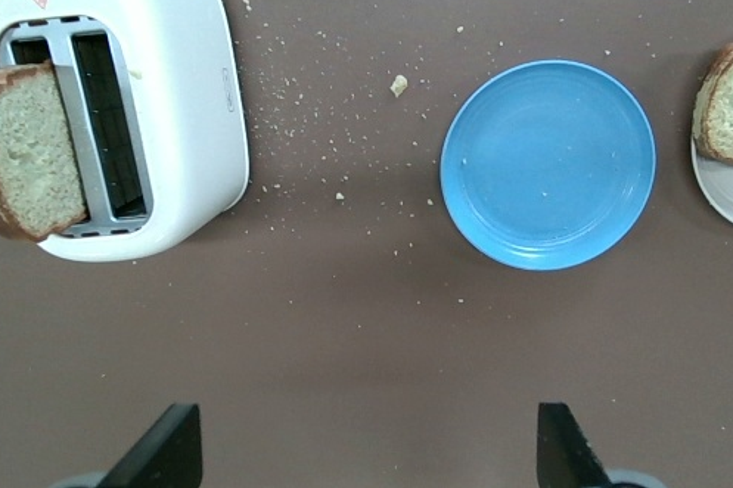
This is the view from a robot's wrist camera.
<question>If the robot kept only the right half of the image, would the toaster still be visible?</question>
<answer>no</answer>
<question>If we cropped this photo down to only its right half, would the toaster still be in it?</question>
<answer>no</answer>
